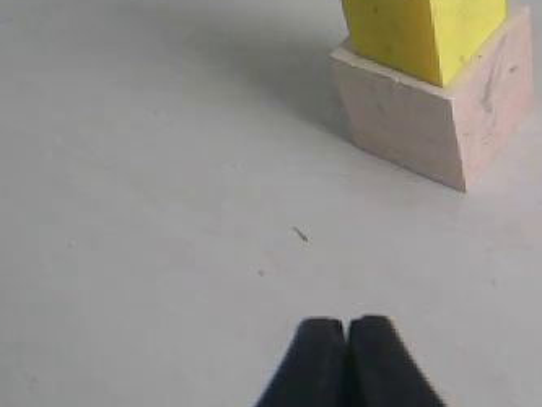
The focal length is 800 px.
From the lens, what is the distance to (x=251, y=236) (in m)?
0.481

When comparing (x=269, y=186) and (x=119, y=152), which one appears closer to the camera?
(x=269, y=186)

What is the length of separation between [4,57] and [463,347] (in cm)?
44.9

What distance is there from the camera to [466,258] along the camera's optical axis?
0.429 metres

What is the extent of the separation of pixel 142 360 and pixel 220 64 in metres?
0.232

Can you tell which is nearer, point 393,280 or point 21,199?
point 393,280

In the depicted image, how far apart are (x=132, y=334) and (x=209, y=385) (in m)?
0.060

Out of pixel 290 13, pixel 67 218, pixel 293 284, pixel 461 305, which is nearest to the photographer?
pixel 461 305

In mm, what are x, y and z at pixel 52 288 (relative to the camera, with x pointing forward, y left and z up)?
(501, 130, -51)

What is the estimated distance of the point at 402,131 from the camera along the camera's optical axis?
446 mm

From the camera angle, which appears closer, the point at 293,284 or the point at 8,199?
the point at 293,284

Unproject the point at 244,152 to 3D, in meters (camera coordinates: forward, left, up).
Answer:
(0.525, 0.017, 0.034)

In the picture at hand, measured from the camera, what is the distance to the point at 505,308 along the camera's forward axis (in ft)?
1.325

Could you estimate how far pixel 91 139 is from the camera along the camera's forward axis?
57.4 cm

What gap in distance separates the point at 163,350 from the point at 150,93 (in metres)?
0.212

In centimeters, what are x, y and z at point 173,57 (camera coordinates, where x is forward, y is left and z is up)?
(60.4, 7.3, 10.9)

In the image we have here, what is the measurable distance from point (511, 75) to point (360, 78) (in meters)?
0.085

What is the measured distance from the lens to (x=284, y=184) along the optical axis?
1.633 ft

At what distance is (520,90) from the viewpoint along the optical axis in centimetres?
45.0

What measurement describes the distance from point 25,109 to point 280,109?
20.4cm

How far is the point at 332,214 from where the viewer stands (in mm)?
473

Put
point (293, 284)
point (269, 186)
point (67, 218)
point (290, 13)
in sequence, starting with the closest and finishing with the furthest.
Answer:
point (293, 284) < point (269, 186) < point (67, 218) < point (290, 13)

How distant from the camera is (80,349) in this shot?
0.469 meters
